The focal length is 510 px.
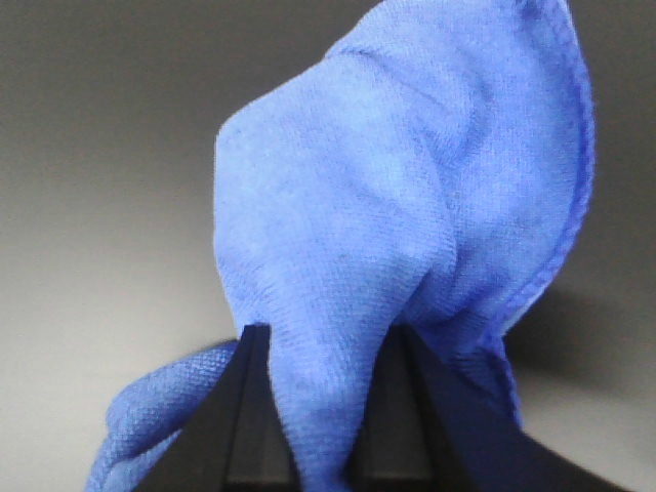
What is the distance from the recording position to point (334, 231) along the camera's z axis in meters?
0.11

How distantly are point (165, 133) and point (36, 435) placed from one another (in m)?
0.10

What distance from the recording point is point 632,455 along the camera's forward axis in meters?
0.15

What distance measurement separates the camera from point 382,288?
4.10 inches

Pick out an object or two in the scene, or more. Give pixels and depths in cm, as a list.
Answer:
- cloth (401,205): 11.2 cm

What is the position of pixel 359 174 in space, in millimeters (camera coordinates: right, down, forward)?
(7, -12, 113)

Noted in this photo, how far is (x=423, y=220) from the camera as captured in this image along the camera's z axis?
0.371ft

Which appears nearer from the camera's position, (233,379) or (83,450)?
(233,379)

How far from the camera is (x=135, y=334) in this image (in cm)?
15.5

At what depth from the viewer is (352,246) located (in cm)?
10.5

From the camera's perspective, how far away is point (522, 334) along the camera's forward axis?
15.1cm

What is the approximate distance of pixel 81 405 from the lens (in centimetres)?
15.8

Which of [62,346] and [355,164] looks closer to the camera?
[355,164]

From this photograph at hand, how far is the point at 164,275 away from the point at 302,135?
69 mm

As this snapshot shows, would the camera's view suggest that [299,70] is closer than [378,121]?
No

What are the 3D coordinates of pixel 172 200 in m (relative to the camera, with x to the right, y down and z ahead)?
(-0.047, -0.009, 0.157)

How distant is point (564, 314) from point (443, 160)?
0.212 ft

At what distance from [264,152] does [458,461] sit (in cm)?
7.7
